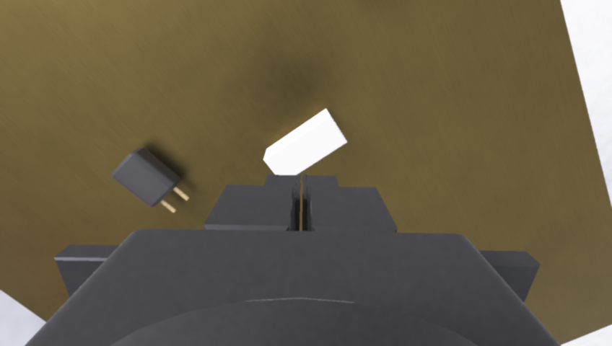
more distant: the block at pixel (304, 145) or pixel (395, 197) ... Pixel (395, 197).
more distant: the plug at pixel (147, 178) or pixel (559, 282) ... Pixel (559, 282).
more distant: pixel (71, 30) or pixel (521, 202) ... Pixel (521, 202).
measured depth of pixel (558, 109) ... 26 cm.
